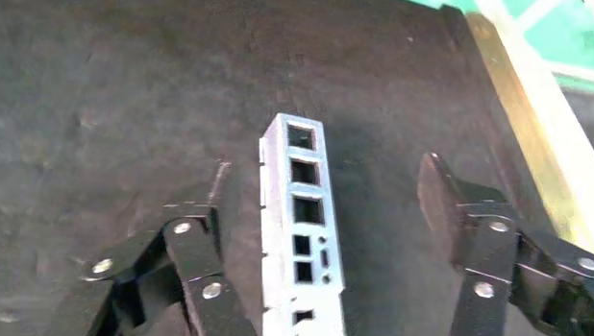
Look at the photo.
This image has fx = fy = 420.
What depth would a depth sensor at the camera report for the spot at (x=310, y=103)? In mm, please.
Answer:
276 millimeters.
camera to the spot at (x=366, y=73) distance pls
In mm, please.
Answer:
311 millimeters.
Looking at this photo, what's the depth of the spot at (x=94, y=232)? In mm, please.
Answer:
189 millimeters.
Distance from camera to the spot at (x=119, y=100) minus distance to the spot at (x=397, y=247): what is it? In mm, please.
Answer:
-45 millimeters.
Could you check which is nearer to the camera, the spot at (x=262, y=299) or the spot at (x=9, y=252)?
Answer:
The spot at (x=9, y=252).
